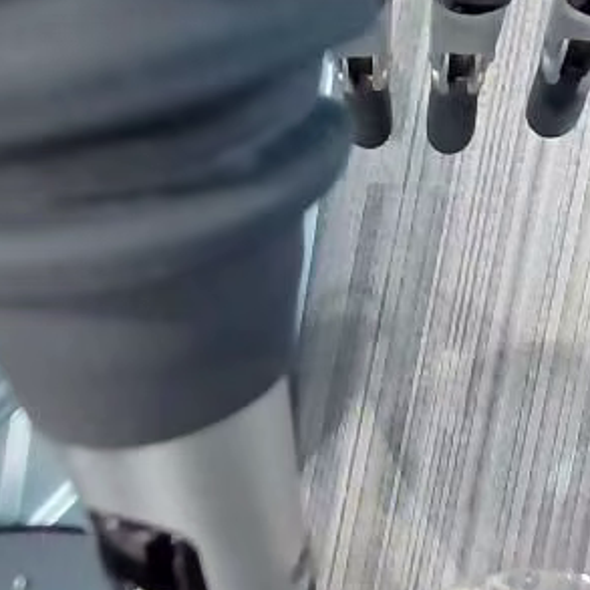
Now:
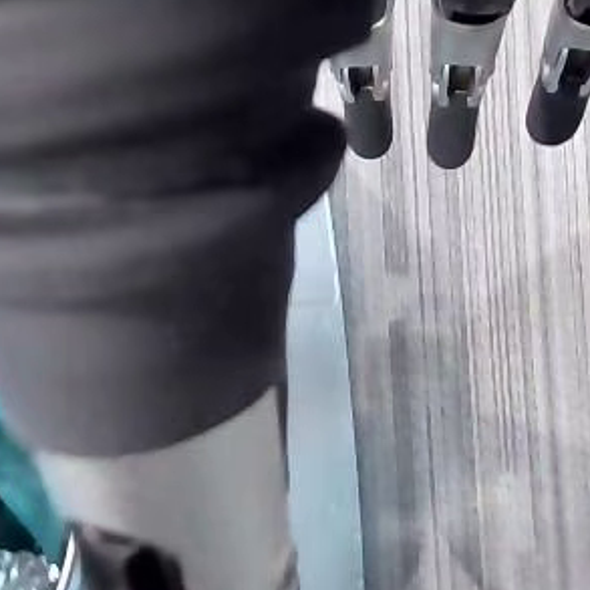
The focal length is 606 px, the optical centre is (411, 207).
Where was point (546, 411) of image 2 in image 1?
[509, 298]
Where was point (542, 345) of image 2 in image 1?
[520, 234]
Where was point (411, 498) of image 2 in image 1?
[356, 362]
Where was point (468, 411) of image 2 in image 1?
[432, 287]
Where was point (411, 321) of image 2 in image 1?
[395, 190]
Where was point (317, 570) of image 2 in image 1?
hidden
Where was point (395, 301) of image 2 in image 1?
[383, 168]
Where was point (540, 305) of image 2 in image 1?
[528, 195]
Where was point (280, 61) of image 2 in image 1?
on the gripper
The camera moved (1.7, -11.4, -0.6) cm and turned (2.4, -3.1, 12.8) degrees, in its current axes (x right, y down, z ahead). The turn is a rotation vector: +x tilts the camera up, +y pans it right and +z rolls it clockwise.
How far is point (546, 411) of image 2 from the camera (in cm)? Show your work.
In image 1: (509, 298)
Lens distortion: small
Corrected for the turn = (509, 298) rotated by (-2.4, 3.1, -12.8) degrees = (564, 297)
Shift in y = 297 - 411 = -114 px
Pixels from centre = 297 - 207 = 90 px
Depth = (focal length × move down - pixels from centre × move ahead) / shift = (606 × (-11.4) - 90 × (-0.6)) / (-114) = (-6908.4 - (-54)) / (-114) = -6854.4 / (-114) = 60.1 cm
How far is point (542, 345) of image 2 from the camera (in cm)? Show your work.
In image 1: (520, 234)
Lens distortion: small
Corrected for the turn = (520, 234) rotated by (-2.4, 3.1, -12.8) degrees = (560, 231)
Shift in y = 231 - 345 = -114 px
Pixels from centre = 231 - 207 = 24 px
Depth = (focal length × move down - pixels from centre × move ahead) / shift = (606 × (-11.4) - 24 × (-0.6)) / (-114) = (-6908.4 - (-14.4)) / (-114) = -6894 / (-114) = 60.5 cm
